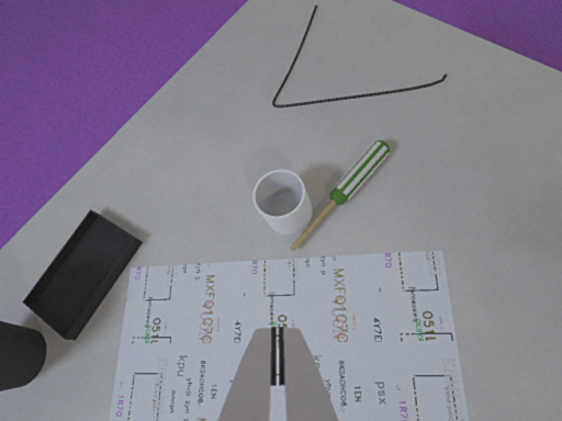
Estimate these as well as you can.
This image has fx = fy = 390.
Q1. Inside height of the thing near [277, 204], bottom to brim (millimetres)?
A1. 43 mm

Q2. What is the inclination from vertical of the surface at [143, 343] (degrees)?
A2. 90°

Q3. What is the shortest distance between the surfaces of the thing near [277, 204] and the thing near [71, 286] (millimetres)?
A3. 133 mm

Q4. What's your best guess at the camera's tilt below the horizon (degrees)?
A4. 65°

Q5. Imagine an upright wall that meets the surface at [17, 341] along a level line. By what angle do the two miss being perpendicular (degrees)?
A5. 84°

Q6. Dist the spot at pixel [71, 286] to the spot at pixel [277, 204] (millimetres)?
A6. 228 mm

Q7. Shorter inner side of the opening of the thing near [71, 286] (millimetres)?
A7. 65 mm

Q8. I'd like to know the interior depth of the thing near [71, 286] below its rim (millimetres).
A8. 13 mm

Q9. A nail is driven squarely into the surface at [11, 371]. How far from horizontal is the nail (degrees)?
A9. 6°

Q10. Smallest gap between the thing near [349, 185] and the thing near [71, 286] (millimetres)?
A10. 157 mm

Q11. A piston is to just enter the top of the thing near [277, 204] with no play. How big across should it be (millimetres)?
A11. 42 mm

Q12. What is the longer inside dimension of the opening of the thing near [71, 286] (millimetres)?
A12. 108 mm

